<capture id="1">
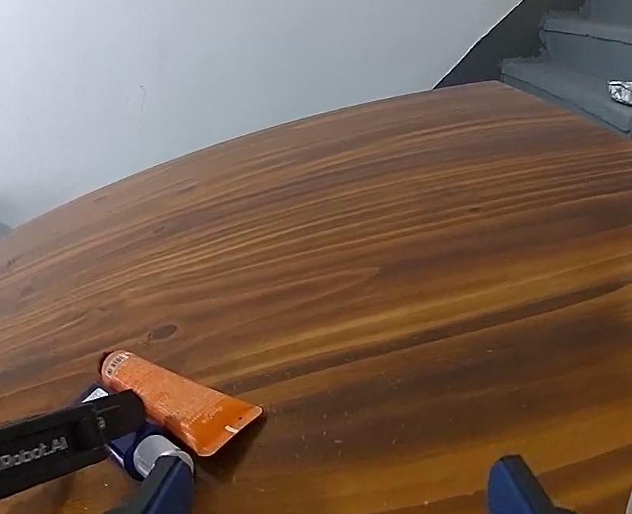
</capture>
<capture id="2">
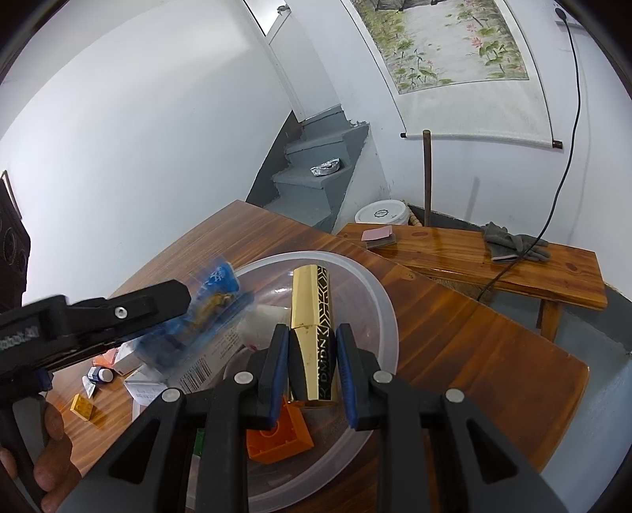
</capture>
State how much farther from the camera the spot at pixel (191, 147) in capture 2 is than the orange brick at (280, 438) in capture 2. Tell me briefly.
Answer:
Close to 147.3cm.
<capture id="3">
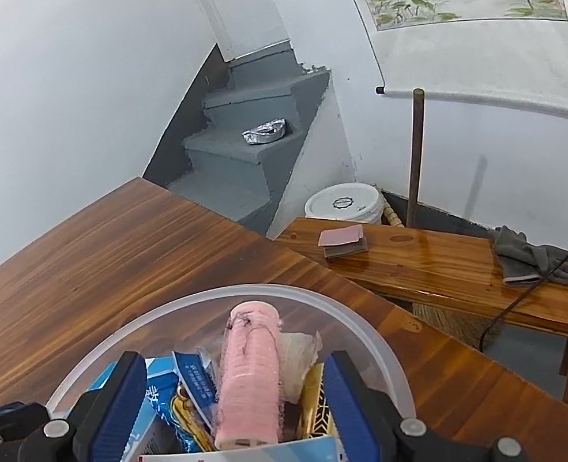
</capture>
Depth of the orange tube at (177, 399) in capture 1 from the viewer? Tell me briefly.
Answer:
That's 21.7cm.
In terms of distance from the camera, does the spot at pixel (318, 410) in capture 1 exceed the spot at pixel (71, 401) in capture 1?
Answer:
No.
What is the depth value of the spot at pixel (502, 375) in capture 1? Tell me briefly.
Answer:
Looks like 19.8cm.
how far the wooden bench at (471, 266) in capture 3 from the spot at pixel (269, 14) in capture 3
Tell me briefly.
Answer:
Around 143.1cm.
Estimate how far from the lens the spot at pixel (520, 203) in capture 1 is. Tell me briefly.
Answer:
Approximately 33.5cm.
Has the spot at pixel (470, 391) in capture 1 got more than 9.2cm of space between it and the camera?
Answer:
Yes.
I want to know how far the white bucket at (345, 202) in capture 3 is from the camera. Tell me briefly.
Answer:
Approximately 134.1cm.
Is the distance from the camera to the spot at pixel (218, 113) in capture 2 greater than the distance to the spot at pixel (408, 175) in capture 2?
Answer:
Yes.
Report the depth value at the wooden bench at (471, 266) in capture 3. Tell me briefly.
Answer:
Depth: 68.6cm.
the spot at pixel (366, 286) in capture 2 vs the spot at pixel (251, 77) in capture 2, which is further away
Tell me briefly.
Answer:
The spot at pixel (251, 77) in capture 2 lies farther out.
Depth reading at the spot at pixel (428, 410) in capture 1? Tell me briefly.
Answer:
About 19.3cm.
